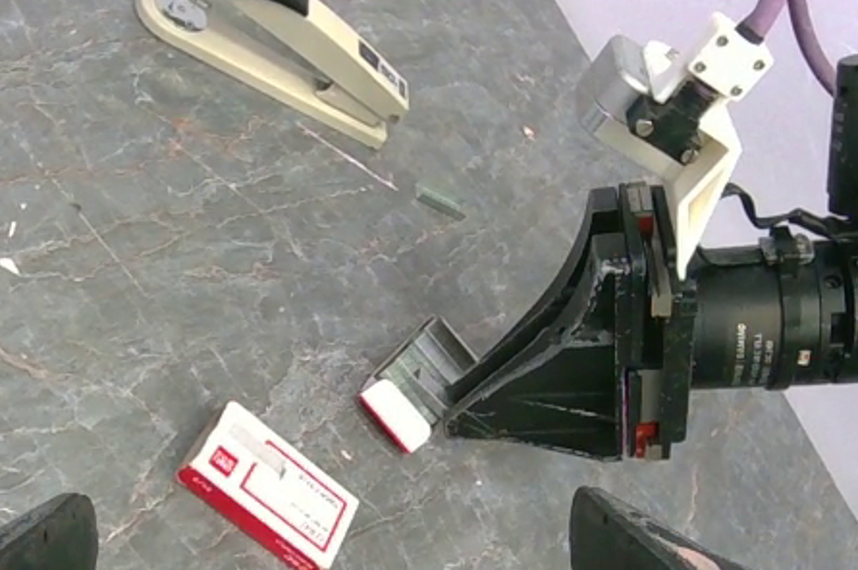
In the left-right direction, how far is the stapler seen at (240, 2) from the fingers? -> 4.6 cm left.
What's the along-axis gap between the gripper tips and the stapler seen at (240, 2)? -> 33.5 cm.
